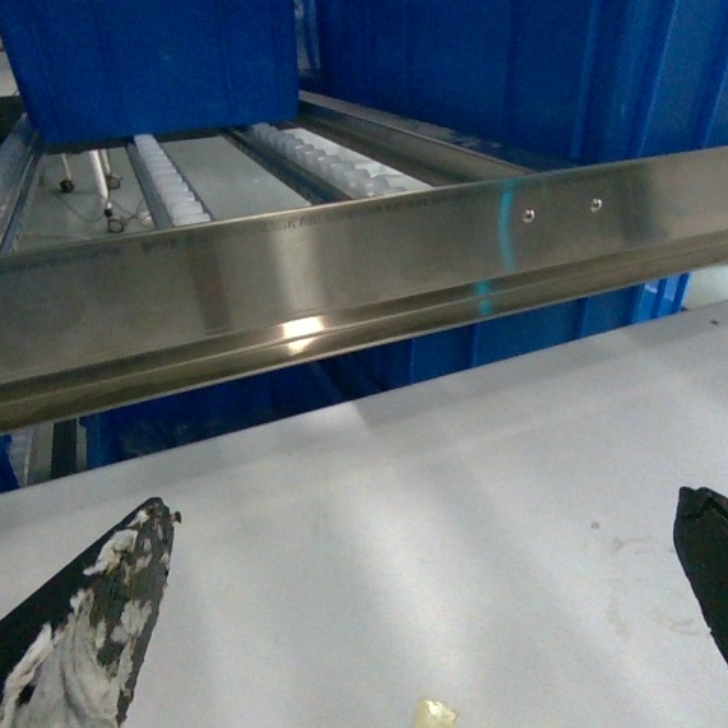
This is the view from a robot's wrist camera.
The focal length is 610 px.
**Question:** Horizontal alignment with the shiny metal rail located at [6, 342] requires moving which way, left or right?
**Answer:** From what I can see, left.

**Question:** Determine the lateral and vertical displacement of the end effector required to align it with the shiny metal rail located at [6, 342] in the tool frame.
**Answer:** Shift 7.6 inches left and 2.8 inches down.

